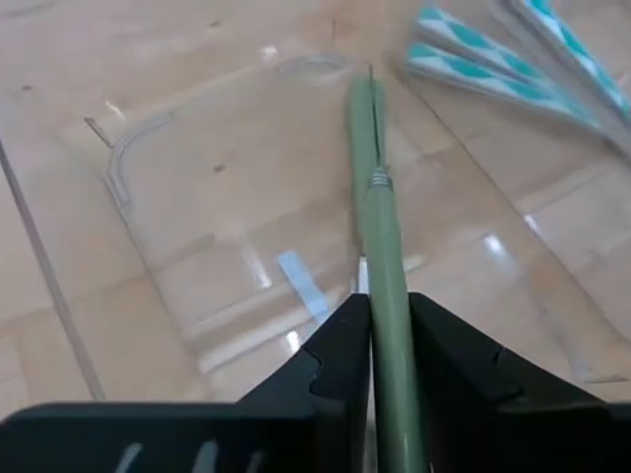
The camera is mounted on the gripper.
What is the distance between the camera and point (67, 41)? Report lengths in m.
0.233 m

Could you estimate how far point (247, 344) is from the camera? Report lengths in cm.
17.5 cm

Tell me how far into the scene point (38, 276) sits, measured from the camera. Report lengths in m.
0.184 m

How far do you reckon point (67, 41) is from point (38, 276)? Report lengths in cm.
13.0 cm

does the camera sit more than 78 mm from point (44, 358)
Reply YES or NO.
YES

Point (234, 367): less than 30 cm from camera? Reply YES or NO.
YES

